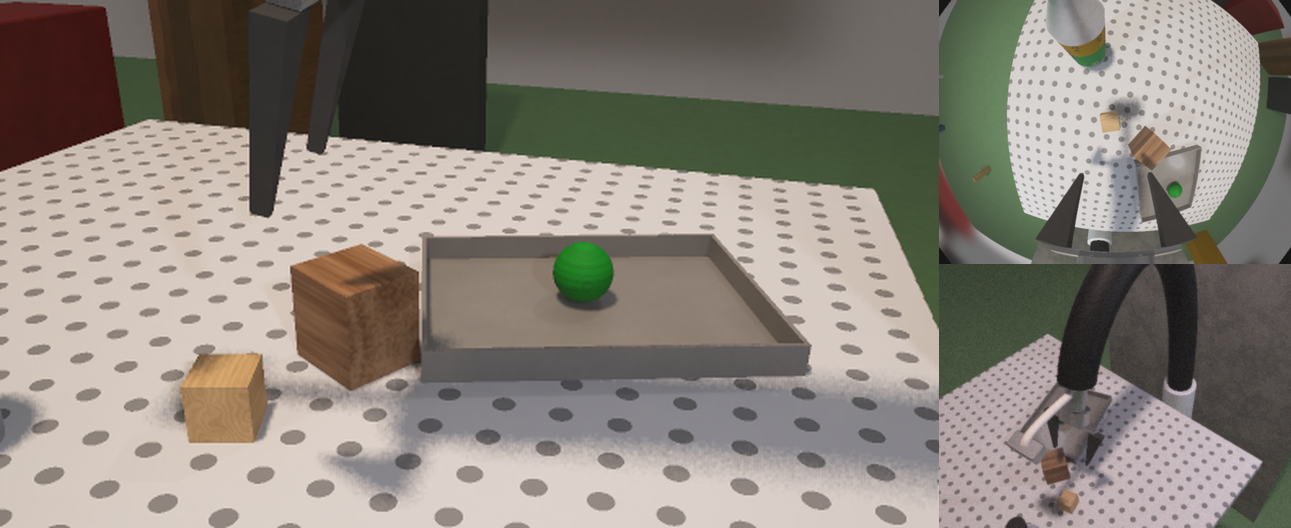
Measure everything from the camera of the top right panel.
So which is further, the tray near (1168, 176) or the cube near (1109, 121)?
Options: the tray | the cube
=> the tray
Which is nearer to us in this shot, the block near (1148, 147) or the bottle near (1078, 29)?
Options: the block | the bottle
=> the bottle
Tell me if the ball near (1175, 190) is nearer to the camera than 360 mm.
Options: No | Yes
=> Yes
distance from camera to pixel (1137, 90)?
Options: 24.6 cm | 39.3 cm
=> 24.6 cm
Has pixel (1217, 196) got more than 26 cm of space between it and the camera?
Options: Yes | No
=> Yes
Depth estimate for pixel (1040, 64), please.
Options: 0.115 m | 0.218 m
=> 0.218 m
